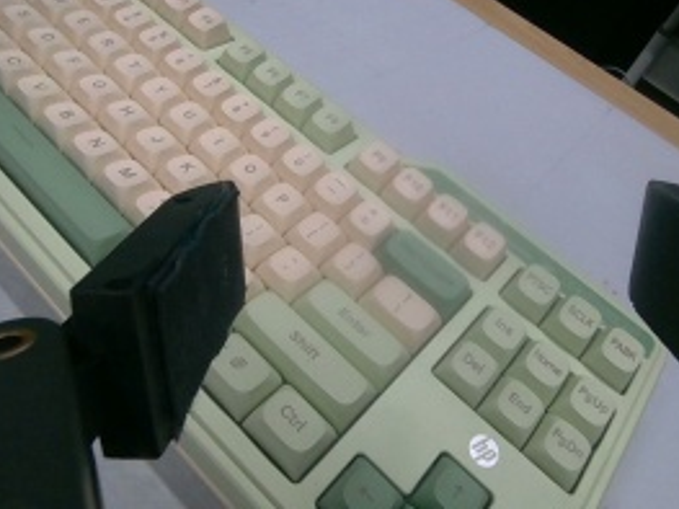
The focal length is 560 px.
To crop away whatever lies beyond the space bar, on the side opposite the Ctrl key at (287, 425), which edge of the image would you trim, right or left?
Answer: left
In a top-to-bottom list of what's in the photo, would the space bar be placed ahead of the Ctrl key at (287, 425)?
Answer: yes
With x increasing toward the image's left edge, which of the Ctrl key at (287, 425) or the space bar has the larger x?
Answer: the space bar
